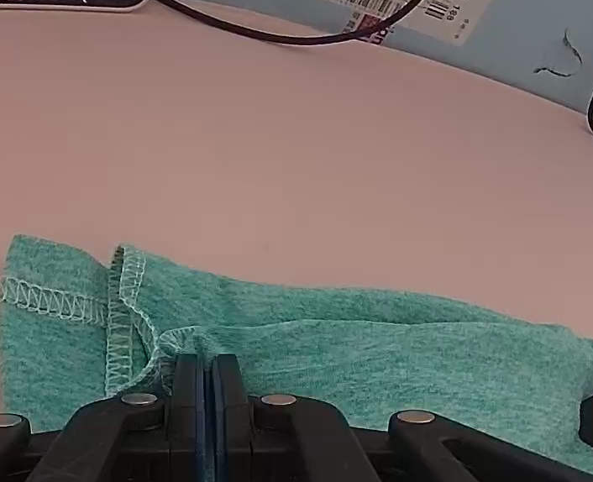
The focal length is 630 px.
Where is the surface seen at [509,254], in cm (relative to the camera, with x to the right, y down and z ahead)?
(9.8, 0.6, 27.6)

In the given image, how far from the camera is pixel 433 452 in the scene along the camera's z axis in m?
0.087

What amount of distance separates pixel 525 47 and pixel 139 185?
27.5 cm

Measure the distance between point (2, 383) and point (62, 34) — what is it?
160mm

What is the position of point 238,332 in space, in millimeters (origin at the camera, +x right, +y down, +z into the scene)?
(-15, 24, 163)

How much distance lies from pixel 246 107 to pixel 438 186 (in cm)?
9.4

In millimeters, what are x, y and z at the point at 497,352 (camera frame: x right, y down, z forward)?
(63, 34, 187)

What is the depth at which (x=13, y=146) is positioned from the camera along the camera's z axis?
0.626 ft

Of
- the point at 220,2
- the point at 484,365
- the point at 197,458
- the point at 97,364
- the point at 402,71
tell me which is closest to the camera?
the point at 197,458

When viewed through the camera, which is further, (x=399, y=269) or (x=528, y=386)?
(x=399, y=269)

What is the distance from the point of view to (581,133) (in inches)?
15.96

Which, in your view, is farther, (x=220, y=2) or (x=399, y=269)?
(x=220, y=2)

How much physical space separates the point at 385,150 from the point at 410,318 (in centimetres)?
11.1

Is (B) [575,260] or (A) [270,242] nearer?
(A) [270,242]

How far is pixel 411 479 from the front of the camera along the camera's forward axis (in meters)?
0.088

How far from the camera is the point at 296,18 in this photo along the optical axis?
313mm

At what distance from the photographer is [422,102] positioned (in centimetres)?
32.2

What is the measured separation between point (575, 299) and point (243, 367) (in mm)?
193

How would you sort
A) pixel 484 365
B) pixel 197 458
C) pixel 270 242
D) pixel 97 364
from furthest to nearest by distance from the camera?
pixel 270 242, pixel 484 365, pixel 97 364, pixel 197 458

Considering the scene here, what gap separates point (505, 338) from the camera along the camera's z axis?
0.628 feet

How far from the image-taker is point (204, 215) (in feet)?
0.688

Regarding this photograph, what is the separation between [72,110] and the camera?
21.2cm

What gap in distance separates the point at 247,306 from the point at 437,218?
125mm
